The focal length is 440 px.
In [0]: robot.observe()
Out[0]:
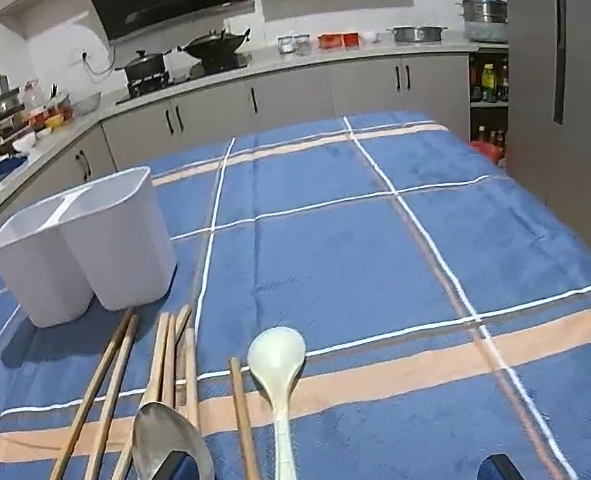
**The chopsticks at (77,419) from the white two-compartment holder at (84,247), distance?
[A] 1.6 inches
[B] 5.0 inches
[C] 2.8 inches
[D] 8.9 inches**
[B] 5.0 inches

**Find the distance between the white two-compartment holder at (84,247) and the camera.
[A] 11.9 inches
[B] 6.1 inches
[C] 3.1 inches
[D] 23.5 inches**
[A] 11.9 inches

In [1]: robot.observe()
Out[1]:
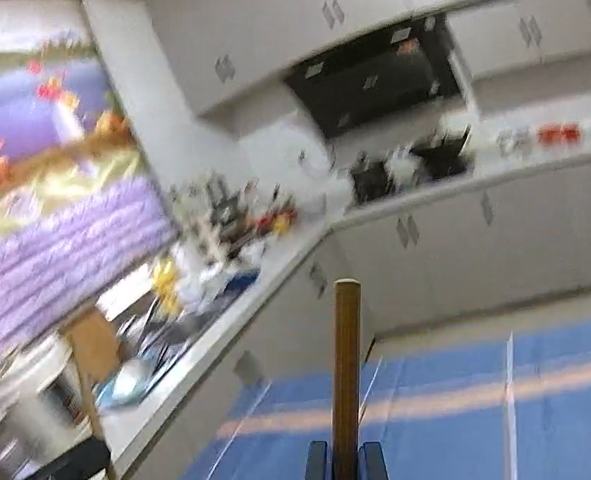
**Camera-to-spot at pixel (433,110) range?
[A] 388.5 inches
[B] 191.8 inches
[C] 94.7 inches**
[C] 94.7 inches

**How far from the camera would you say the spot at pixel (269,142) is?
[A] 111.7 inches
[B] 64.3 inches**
[A] 111.7 inches

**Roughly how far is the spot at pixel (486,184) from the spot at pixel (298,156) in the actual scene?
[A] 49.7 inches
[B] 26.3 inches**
[A] 49.7 inches

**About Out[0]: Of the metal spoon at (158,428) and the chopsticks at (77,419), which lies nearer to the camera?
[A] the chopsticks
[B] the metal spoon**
[B] the metal spoon

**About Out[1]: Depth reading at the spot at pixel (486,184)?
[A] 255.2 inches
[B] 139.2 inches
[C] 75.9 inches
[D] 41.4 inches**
[C] 75.9 inches

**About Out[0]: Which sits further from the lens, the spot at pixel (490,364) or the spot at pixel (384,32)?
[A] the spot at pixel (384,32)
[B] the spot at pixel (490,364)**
[A] the spot at pixel (384,32)

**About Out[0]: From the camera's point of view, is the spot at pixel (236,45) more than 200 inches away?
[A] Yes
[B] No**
[B] No

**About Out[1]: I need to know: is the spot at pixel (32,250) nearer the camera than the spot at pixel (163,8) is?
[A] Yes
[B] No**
[A] Yes

